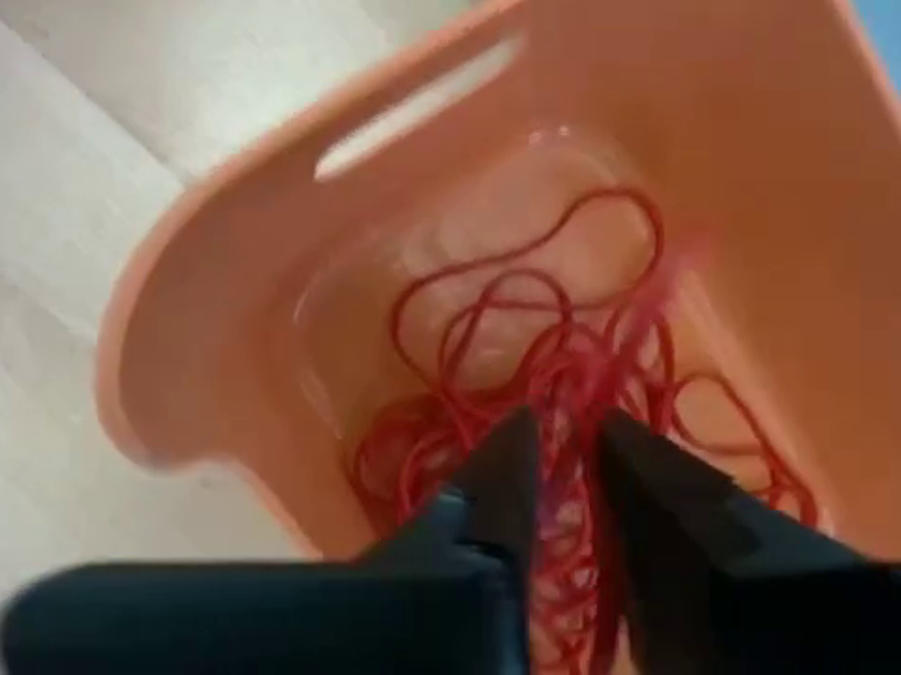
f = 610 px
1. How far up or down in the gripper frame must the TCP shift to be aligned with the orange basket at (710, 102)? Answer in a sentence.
The up/down move of the end effector in its own frame that lines it up with the orange basket is 57 millimeters up.
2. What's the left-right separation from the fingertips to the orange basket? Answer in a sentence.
The arm's lateral step to align the jaws with the orange basket is 40 millimeters right.
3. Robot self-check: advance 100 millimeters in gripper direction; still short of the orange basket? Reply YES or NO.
NO
